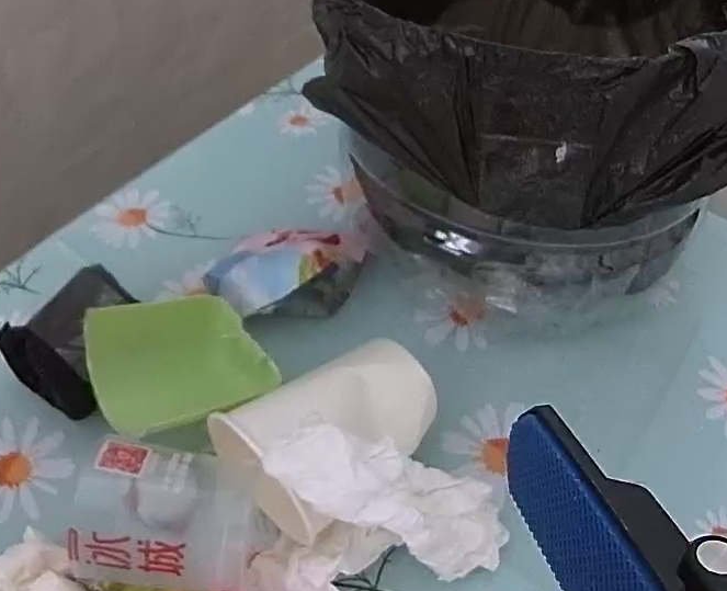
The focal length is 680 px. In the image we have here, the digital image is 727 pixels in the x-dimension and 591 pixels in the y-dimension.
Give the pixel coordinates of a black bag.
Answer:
(546,44)

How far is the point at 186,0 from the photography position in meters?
0.71

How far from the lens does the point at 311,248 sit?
0.38 metres

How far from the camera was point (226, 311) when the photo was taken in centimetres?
37.0

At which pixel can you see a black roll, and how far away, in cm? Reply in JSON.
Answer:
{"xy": [59, 336], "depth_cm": 33.0}

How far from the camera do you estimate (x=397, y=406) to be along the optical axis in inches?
12.12

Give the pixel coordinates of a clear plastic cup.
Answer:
[151, 529]

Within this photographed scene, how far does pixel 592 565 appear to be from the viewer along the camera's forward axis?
8.7cm

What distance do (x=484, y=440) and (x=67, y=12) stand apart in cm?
55.9

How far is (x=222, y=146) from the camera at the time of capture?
524mm

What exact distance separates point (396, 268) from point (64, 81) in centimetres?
43.9

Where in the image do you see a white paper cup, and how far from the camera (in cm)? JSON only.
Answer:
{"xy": [339, 407], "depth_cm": 29.6}

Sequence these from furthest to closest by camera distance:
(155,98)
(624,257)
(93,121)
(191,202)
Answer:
(155,98) → (93,121) → (191,202) → (624,257)

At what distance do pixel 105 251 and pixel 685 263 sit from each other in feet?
1.32

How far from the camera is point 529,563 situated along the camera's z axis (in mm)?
301

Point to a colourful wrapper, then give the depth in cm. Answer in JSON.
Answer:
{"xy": [285, 270], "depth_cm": 37.4}

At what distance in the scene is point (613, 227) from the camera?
0.983 ft

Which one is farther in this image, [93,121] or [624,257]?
[93,121]

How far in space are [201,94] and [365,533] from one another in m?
0.65

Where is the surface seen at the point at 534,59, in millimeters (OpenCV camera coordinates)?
(69, -88, 243)

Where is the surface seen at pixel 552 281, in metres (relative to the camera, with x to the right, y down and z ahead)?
(0.095, -0.006, 0.328)

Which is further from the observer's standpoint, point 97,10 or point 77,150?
point 77,150
